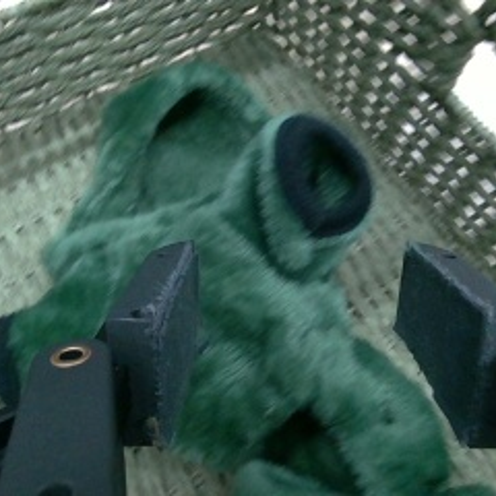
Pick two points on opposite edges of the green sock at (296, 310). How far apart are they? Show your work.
Actual span: about 12.1 cm
Opposite edges: (217, 465), (369, 167)
Apparent span = sqrt((369 - 217)^2 + (465 - 167)^2) = 335 px
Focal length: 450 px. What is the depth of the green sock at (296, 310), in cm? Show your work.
Depth = focal length * actual span / apparent span = 450 * 12.1 / 335 = 16.3 cm
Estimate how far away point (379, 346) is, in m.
0.209
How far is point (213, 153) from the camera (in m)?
0.213
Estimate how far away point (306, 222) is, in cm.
15.5
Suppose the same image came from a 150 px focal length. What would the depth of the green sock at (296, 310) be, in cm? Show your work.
Depth = focal length * actual span / apparent span = 150 * 12.1 / 335 = 5.4 cm
